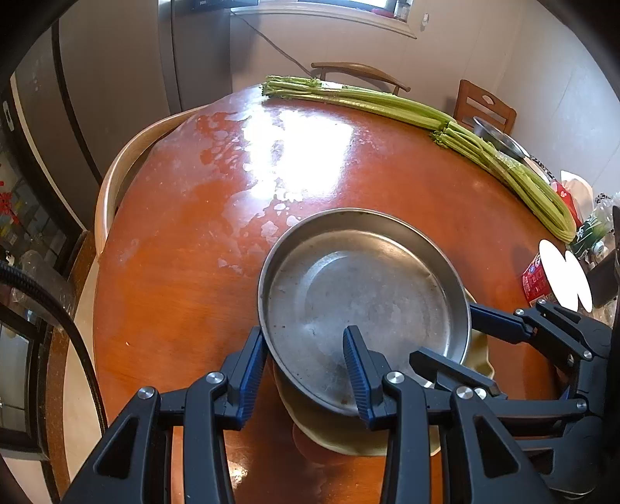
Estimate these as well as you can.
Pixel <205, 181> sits 0.235 meters from the camera.
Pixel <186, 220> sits 0.205 meters from the camera.
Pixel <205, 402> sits 0.063 meters from the camera.
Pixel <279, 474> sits 0.113 meters from the camera.
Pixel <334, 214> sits 0.160 meters from the camera.
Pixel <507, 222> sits 0.281 meters from the camera.
